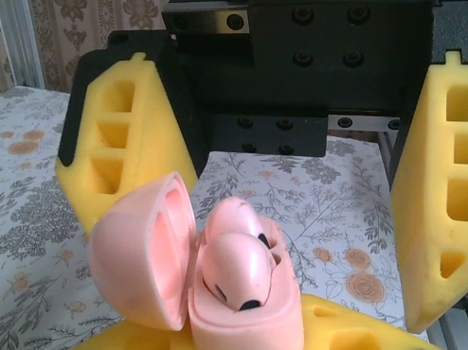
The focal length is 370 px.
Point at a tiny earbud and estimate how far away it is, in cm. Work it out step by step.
Pixel: (236, 262)
Edge pixels: (234, 310), (238, 233)
Size in the image = √((238 − 234)² + (310 − 233)²) = 77 px
Real size ≈ 1.3 cm
Depth = focal length × real size / size in the image = 370 × 1.3 / 77 = 6.2 cm
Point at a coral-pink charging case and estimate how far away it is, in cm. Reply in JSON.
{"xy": [145, 245], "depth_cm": 5.7}
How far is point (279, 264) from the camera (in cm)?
7.1
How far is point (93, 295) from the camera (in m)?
0.331
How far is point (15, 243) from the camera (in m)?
0.375
